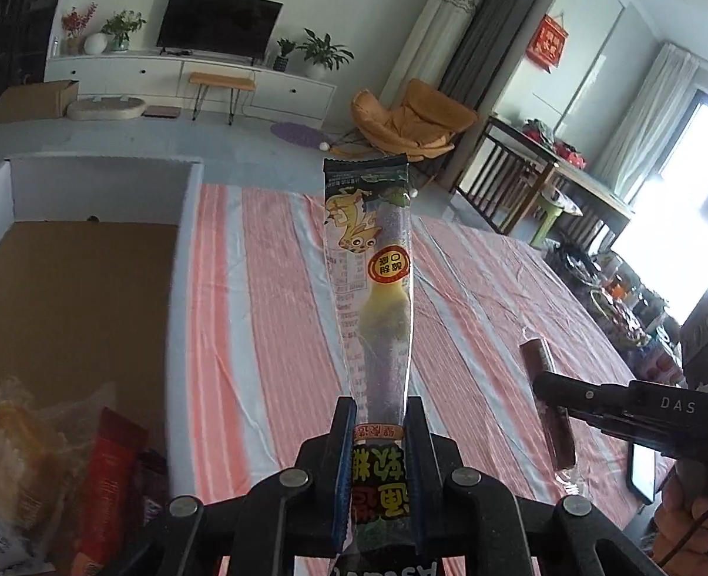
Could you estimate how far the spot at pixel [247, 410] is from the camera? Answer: 0.307 m
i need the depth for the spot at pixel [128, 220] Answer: 0.425 m
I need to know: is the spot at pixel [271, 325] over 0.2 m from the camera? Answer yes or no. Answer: yes
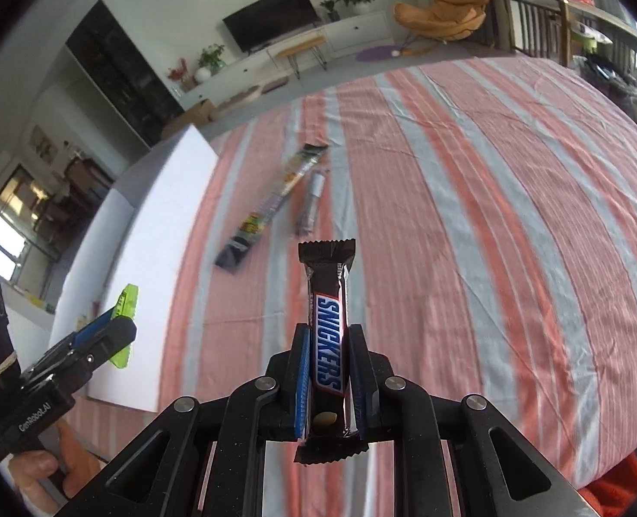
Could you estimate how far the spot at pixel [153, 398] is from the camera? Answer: 0.248 m
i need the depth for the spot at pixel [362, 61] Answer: 1.817 m
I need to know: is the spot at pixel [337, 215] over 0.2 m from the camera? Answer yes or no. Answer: yes
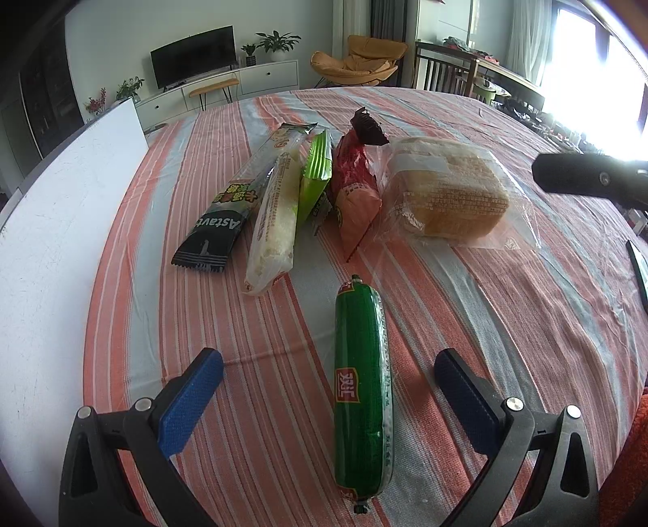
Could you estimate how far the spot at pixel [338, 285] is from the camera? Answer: 0.136 m
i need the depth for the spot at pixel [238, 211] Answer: 0.154 m
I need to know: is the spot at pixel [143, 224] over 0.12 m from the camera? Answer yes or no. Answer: yes
